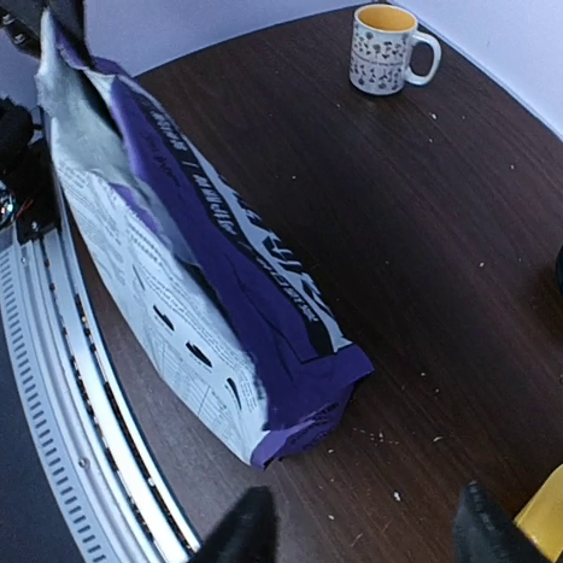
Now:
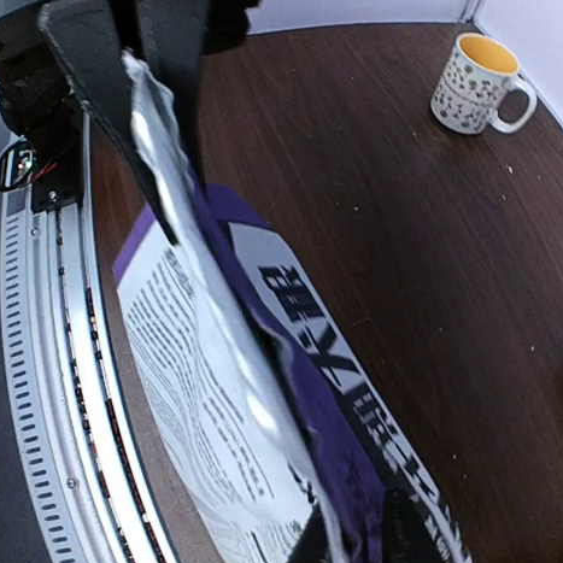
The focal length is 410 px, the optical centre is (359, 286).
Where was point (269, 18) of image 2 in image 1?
[197, 37]
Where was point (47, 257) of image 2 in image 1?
[38, 278]
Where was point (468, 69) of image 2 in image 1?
[369, 35]
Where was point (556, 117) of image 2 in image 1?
[472, 61]
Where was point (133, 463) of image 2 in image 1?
[133, 433]
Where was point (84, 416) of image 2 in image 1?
[87, 402]
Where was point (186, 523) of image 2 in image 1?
[186, 478]
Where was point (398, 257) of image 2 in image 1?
[337, 209]
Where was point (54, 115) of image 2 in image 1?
[24, 158]
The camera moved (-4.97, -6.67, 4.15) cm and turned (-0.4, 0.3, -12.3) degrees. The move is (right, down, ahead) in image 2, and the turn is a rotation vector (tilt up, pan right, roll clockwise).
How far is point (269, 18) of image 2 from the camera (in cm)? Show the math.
In image 1: (197, 37)
Lens distortion: too large to triangulate
Depth by eye ≈ 56.4 cm
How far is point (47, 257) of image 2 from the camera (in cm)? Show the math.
In image 1: (38, 278)
Lens distortion: too large to triangulate
Depth by eye ≈ 35.5 cm
